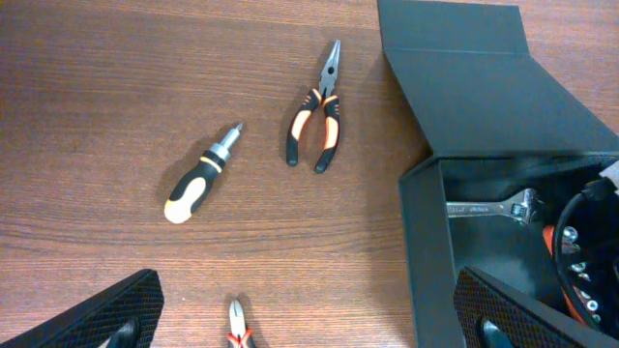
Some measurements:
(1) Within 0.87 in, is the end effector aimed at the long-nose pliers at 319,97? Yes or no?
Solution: Yes.
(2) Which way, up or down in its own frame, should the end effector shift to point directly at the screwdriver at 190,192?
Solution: Down.
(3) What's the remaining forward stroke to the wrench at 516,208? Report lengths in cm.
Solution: 22.4 cm.
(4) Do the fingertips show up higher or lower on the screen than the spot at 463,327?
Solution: Higher.
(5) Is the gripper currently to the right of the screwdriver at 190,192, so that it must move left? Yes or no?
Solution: Yes.
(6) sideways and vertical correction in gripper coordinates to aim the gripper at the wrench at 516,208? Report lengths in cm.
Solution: 23.0 cm to the right; 11.4 cm down.
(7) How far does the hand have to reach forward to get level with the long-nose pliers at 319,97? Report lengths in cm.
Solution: 27.8 cm.
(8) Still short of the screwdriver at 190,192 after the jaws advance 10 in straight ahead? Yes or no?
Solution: No.
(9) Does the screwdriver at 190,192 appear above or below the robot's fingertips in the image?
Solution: Above.
